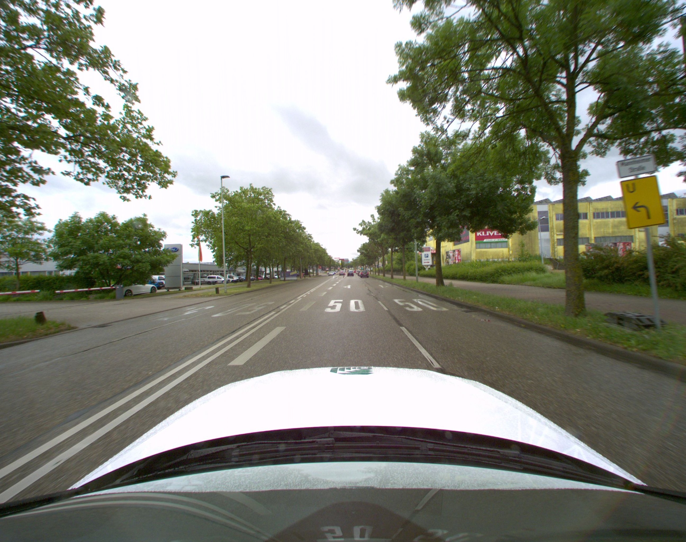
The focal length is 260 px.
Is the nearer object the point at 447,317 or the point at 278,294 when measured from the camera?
the point at 447,317

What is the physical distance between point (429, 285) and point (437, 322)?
10.1 m

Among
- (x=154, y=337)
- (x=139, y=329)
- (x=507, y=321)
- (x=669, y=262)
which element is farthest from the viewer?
(x=669, y=262)

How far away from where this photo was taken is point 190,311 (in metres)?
12.1

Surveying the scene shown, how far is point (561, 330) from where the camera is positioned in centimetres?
575

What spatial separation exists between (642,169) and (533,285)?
12.9 m

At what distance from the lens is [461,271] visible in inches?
1042

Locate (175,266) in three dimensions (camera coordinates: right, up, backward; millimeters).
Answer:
(-17157, 249, -25564)

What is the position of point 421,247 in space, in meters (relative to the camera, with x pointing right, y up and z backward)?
(10.06, 2.99, -34.91)

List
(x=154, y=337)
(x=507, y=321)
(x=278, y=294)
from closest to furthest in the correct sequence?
(x=154, y=337) < (x=507, y=321) < (x=278, y=294)

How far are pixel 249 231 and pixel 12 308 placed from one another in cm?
1617

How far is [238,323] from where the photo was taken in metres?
7.80

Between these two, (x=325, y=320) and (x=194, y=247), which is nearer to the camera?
(x=325, y=320)

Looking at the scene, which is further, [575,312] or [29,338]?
[29,338]

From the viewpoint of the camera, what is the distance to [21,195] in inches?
337

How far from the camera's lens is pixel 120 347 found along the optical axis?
5943 millimetres

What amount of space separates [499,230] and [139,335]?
1738 centimetres

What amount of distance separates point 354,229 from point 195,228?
24425 millimetres

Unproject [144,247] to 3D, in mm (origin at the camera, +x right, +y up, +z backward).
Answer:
(-16334, 1747, -20642)

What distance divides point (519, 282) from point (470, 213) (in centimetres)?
649

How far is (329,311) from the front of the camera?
9.52m

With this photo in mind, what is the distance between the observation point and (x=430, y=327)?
6790 millimetres

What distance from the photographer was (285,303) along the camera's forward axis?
12.5 metres
